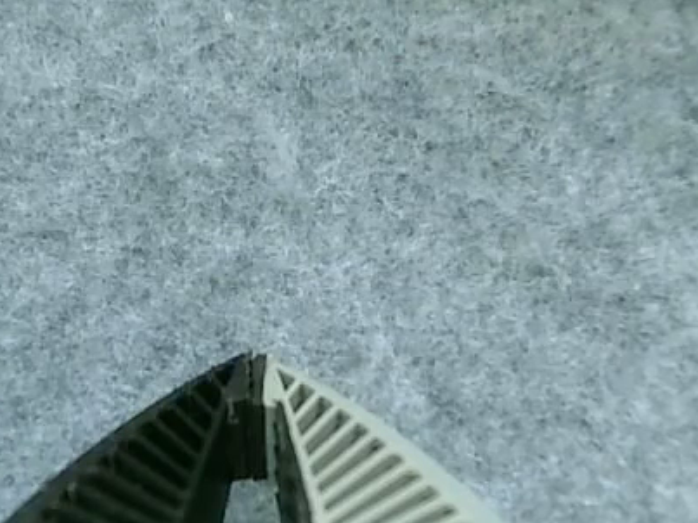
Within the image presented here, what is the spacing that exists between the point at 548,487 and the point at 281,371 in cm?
4.5

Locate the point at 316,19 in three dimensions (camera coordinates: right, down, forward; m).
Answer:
(-0.005, -0.039, 0.125)

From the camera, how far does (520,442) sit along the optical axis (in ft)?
0.413

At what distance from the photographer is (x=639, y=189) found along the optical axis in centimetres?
12.8

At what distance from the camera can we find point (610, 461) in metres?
0.127

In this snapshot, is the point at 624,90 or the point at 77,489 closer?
the point at 77,489

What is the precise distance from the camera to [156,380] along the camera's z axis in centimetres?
12.3

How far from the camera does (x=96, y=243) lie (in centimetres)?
12.3

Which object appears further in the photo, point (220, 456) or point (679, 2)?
point (679, 2)

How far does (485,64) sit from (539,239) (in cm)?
2.9

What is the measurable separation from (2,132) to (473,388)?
85 millimetres

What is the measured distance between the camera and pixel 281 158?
0.125 meters

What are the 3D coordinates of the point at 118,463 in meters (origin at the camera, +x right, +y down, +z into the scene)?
(-0.029, 0.025, 0.097)

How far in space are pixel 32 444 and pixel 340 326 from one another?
52 millimetres

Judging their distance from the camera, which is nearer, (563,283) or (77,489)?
(77,489)

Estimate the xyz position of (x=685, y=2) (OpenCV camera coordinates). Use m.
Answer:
(0.053, -0.041, 0.129)

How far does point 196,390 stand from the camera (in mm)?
112

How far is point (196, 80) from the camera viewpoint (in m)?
0.124

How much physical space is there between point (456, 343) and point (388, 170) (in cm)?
2.9

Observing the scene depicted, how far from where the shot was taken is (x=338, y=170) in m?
0.125
